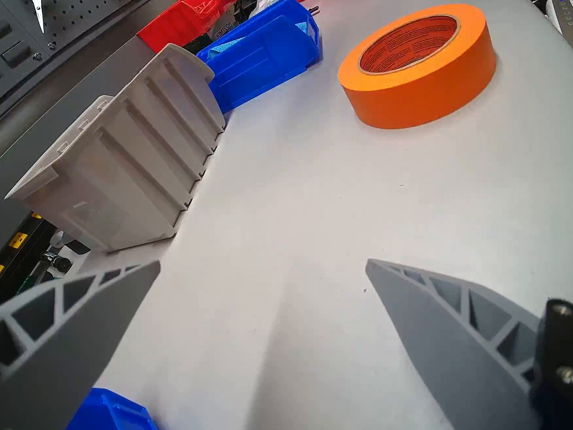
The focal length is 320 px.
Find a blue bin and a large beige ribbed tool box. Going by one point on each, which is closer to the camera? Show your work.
Blue bin: at (271, 50), depth ≈ 39.2 cm
Large beige ribbed tool box: at (115, 180), depth ≈ 26.3 cm
Depths: 26.3 < 39.2
Closer to the camera: large beige ribbed tool box
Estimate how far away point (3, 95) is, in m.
0.439
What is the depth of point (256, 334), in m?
0.177
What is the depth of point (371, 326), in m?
0.145
